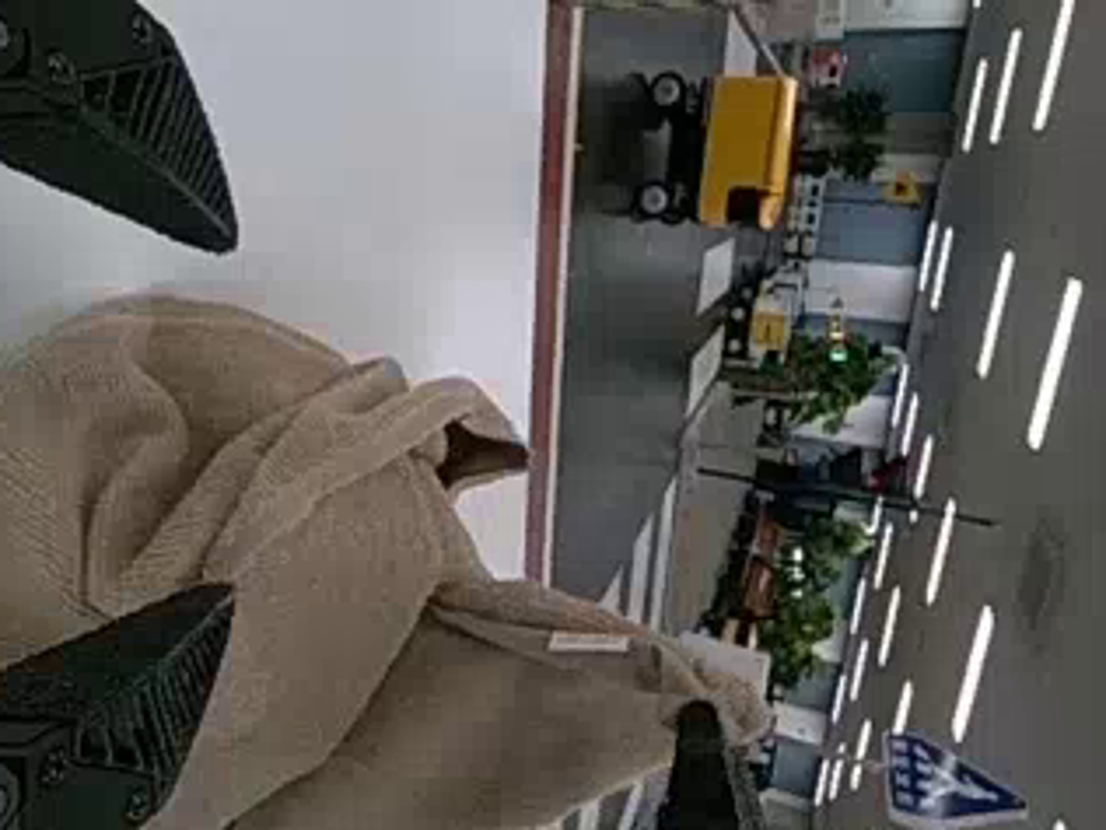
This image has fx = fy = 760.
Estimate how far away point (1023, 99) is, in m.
8.061
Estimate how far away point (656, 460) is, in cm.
559.9
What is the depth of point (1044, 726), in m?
4.721
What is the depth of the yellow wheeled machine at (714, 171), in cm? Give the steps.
Real size ~ 72.2 cm
Edges: (710, 225), (721, 79)
Size in pixels = sqrt((721 - 710)**2 + (225 - 79)**2) = 146 px
Depth = focal length * real size / size in pixels = 760 * 72.2 / 146 = 375.8 cm
